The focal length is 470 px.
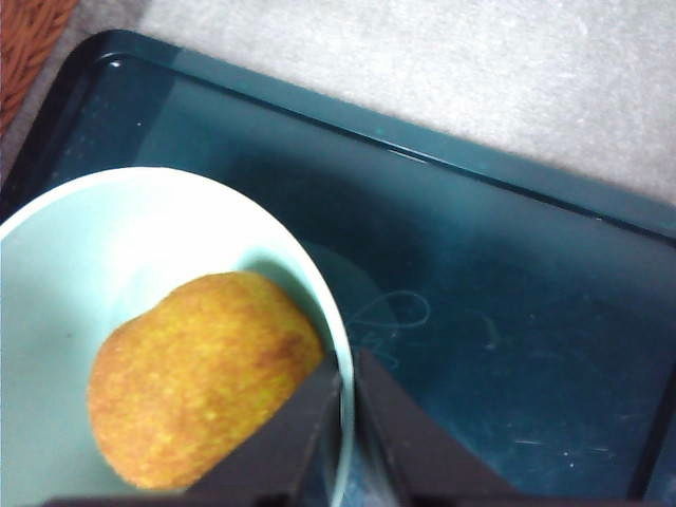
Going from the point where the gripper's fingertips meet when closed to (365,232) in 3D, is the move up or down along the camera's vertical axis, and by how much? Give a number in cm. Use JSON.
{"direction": "up", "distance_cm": 3.7}

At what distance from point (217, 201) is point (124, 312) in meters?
0.064

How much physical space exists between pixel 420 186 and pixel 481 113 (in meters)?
0.035

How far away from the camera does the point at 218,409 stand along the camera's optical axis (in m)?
0.121

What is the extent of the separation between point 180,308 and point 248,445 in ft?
0.195

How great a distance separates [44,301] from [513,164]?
156 mm

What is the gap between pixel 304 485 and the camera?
75 mm

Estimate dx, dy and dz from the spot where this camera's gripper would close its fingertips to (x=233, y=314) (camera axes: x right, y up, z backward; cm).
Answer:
(-3.1, 1.3, -0.3)

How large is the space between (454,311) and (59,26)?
206 mm

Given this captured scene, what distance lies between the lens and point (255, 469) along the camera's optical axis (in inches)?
2.85

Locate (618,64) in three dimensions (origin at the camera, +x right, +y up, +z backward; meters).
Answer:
(0.095, 0.065, -0.167)

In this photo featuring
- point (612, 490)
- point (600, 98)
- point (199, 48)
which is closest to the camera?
point (612, 490)

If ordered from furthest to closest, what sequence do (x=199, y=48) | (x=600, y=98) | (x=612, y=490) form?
(x=199, y=48), (x=600, y=98), (x=612, y=490)

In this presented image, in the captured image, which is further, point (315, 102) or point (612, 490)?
point (315, 102)

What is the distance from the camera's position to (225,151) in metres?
0.185

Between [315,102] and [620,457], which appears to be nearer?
[620,457]

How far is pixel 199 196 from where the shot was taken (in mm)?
129

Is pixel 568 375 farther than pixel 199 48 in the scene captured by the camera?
No

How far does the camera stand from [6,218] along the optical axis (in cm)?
19.8

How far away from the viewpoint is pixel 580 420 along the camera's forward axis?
0.149 m

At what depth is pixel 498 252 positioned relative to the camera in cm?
16.1

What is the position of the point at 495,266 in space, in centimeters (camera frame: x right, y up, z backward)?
(5.0, -0.5, -16.0)

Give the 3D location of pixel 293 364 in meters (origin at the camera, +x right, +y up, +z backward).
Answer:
(-0.014, -0.030, -0.127)

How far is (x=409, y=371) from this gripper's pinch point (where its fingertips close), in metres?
0.044

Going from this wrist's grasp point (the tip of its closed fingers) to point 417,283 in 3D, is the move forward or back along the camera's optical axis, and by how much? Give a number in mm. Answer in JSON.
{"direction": "forward", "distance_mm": 41}

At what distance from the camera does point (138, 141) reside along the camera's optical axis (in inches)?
7.60
